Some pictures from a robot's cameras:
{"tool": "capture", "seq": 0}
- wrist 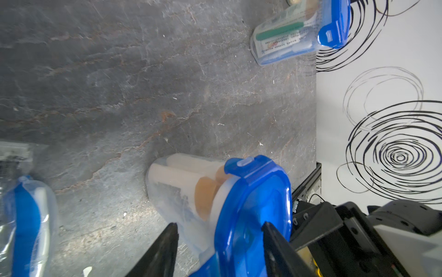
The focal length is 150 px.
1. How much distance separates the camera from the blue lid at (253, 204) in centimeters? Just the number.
9.4
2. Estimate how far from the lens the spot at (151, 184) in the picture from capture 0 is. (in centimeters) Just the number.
17.4
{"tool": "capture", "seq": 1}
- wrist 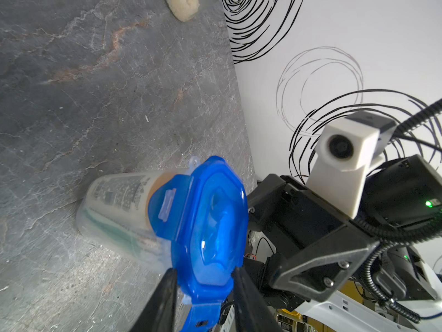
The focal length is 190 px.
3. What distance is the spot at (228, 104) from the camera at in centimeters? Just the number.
45.7
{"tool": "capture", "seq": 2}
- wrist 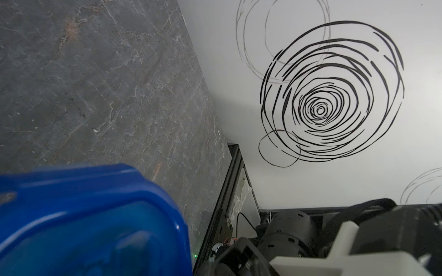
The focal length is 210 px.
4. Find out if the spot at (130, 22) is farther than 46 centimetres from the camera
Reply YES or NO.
NO
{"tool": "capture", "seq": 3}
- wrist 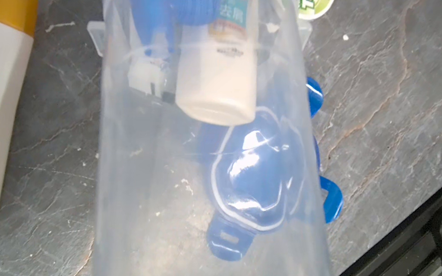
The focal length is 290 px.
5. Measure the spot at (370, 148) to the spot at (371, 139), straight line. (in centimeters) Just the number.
0.7
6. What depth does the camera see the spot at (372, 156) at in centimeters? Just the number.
23.8
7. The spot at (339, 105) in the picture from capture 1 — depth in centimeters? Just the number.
48.9
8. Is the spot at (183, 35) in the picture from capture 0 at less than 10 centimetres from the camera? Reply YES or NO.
NO
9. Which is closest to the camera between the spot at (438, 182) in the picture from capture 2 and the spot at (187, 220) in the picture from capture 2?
spot at (187, 220) in the picture from capture 2
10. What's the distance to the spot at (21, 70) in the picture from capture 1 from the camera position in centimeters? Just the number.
13.8
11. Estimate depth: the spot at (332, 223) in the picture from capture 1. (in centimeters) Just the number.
17.6
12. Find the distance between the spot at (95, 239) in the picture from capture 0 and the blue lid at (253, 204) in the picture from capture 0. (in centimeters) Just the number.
17.1
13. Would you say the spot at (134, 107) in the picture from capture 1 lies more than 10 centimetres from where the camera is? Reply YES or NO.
YES
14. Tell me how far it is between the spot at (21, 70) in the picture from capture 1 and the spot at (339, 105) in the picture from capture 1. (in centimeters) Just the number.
57.9
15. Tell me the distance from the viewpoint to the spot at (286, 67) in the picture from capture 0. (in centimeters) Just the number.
42.7
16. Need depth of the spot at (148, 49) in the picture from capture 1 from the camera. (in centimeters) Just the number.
25.4
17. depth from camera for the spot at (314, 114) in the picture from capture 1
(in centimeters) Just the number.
51.9
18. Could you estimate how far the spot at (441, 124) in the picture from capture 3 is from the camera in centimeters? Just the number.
26.0
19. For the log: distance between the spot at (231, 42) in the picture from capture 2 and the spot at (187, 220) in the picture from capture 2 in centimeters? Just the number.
36.1
